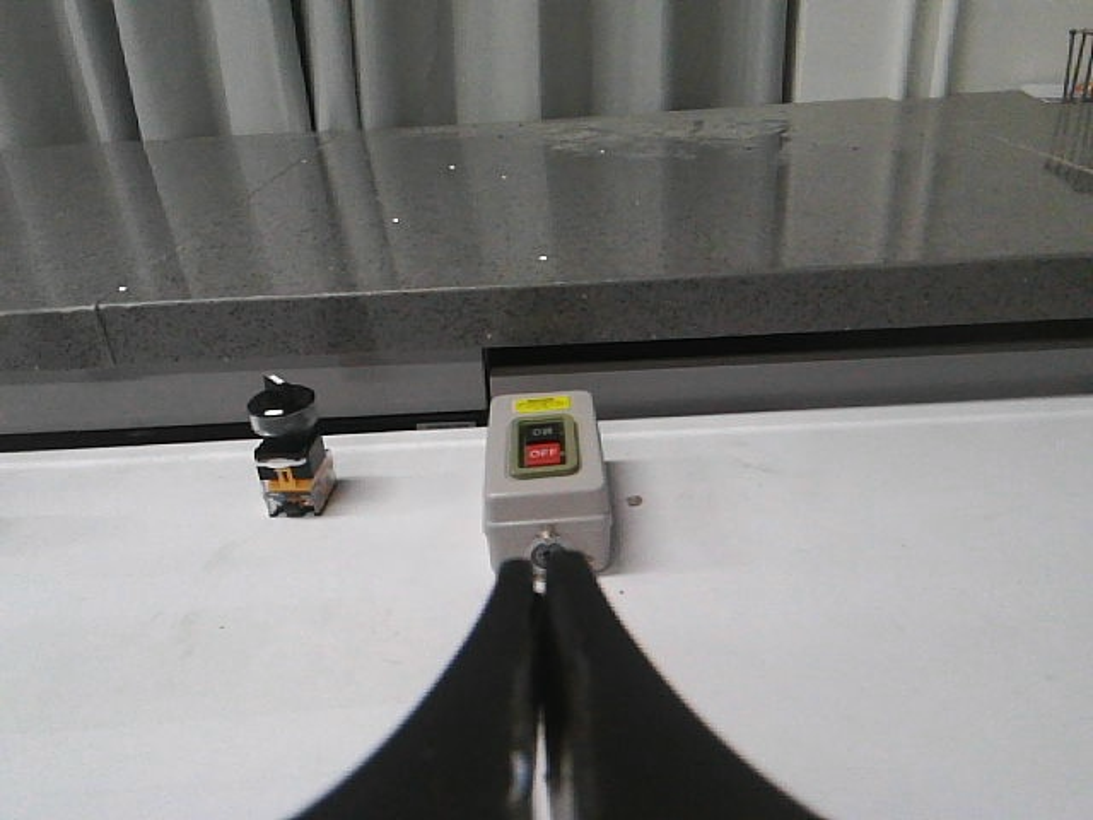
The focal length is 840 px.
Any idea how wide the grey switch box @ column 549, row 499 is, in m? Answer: 0.06 m
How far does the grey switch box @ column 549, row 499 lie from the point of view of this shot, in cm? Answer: 38 cm
